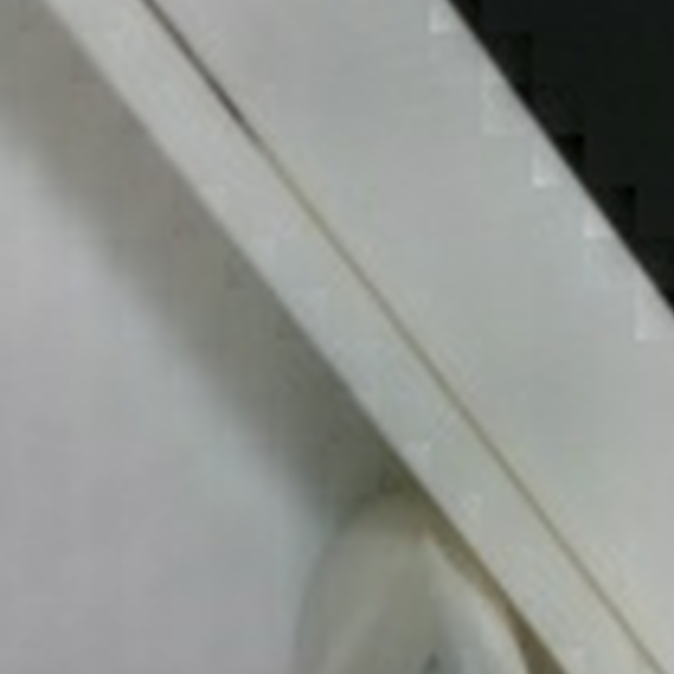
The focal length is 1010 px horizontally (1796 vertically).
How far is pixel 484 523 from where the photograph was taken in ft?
0.407

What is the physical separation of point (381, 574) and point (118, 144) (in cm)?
5.1

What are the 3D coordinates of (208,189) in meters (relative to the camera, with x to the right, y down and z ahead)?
(-0.015, -0.010, 0.121)

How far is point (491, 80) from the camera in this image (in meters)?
0.119

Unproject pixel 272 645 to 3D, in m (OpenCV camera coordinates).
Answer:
(-0.010, 0.026, 0.152)

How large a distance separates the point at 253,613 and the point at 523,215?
0.184 feet

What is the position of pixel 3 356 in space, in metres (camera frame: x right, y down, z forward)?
(-0.048, 0.002, 0.149)

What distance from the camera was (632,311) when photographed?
0.400 ft

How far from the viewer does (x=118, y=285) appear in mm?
148

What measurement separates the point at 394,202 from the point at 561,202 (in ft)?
0.066

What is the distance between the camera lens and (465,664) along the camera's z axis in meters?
0.088

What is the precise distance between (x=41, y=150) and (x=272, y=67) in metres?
0.044

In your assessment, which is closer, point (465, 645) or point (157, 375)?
point (465, 645)

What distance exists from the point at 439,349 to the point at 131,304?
49 millimetres

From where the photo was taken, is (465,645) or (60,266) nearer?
(465,645)

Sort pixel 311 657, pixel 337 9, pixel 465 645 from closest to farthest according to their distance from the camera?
pixel 465 645
pixel 337 9
pixel 311 657

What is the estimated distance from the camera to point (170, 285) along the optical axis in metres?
0.148

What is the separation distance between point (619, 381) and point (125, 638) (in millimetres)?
76

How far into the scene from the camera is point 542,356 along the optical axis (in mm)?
122

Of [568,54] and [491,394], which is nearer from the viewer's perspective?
[491,394]

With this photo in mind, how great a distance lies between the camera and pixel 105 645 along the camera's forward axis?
152 millimetres

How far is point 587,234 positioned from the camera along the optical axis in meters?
0.121

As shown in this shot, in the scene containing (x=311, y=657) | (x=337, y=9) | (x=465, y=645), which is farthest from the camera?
(x=311, y=657)
